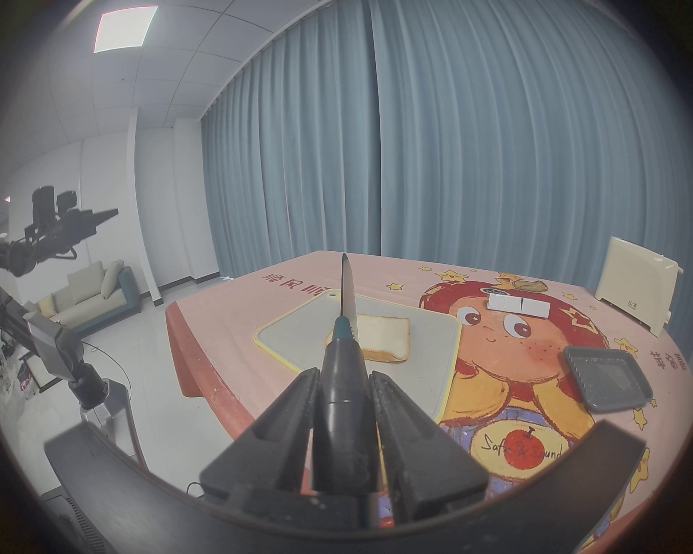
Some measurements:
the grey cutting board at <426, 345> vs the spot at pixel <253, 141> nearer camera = the grey cutting board at <426, 345>
